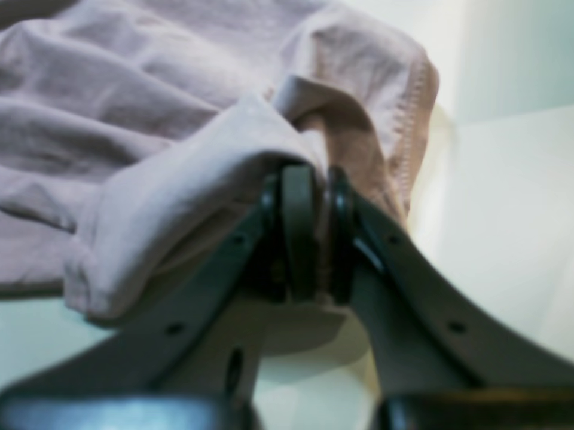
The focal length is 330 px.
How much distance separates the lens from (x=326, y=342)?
18.2cm

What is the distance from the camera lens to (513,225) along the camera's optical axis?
0.703 feet

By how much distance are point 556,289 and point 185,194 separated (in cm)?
23.6

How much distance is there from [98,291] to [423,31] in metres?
0.30

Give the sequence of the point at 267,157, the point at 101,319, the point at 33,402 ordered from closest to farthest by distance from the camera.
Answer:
1. the point at 33,402
2. the point at 267,157
3. the point at 101,319

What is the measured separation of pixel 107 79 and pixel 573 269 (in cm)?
31.5

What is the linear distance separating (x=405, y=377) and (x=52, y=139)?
0.653 ft

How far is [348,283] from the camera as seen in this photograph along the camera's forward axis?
0.327 ft

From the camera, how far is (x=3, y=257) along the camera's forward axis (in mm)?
174

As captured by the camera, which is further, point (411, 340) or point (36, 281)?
point (36, 281)

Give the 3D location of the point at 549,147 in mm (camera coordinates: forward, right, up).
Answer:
(239, 208, 54)

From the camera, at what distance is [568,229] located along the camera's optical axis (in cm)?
21.6

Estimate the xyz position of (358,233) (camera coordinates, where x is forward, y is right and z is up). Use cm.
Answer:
(9.0, 2.0, -0.5)

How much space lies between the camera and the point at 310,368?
178 mm

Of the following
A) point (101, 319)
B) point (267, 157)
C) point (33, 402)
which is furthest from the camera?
point (101, 319)

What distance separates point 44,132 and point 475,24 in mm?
336

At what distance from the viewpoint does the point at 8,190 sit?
17.9 centimetres

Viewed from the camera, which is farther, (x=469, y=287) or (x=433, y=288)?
(x=469, y=287)

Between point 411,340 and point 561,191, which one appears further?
point 561,191

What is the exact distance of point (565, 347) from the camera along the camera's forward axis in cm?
18.8

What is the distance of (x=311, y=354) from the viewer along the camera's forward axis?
0.18 m

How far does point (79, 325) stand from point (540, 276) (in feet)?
0.90

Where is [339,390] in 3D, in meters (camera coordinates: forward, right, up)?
(0.175, 0.029, -0.095)
